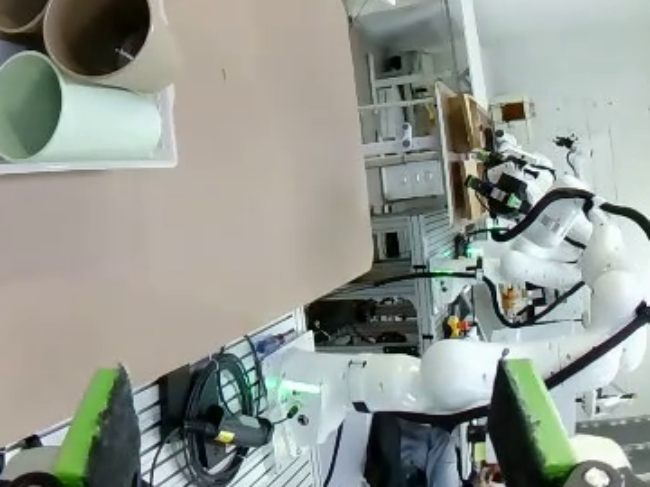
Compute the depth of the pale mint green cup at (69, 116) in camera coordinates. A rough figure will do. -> 46 centimetres
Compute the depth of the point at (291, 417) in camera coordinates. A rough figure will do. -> 122 centimetres
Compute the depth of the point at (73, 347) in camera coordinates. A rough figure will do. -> 56 centimetres
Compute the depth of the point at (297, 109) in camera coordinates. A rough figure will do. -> 107 centimetres
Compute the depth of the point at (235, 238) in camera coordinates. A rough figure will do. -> 86 centimetres
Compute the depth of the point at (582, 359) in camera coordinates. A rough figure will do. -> 110 centimetres
